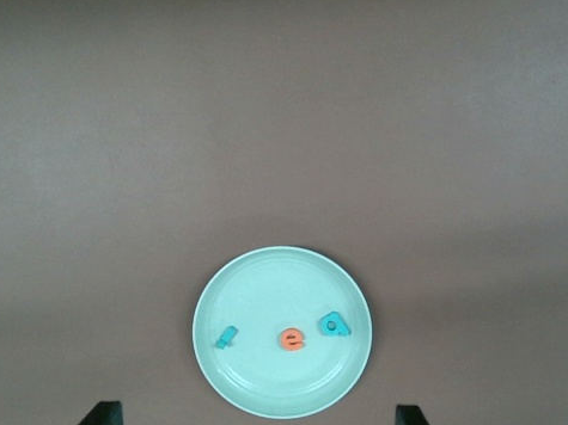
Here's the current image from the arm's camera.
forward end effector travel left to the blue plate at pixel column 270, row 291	0.36 m
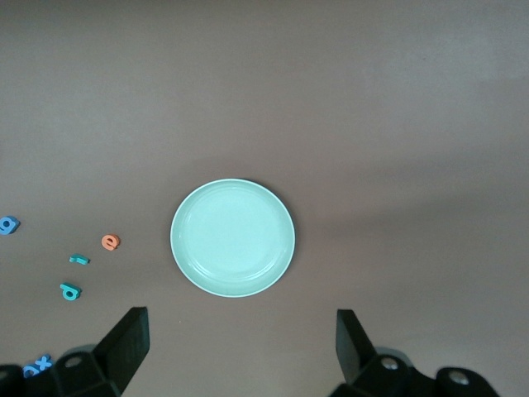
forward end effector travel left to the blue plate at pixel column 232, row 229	0.36 m
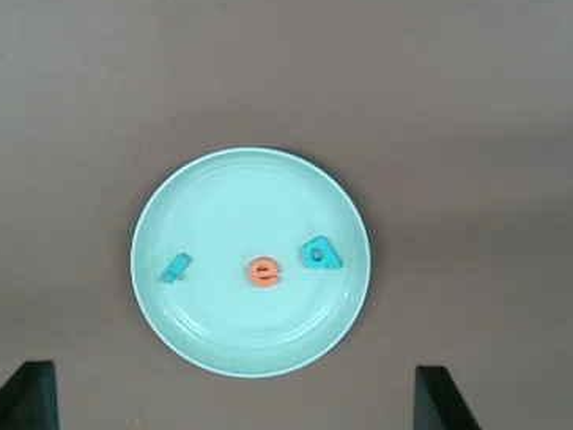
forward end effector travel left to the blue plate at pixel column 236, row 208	0.35 m
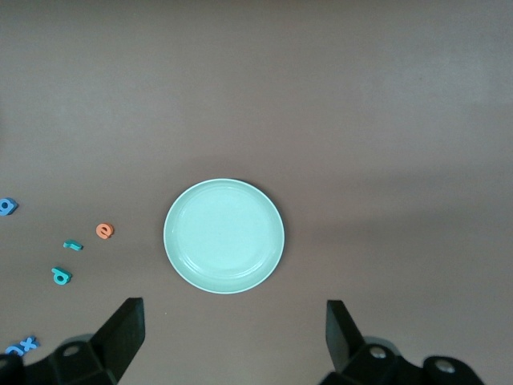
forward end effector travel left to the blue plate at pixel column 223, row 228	0.36 m
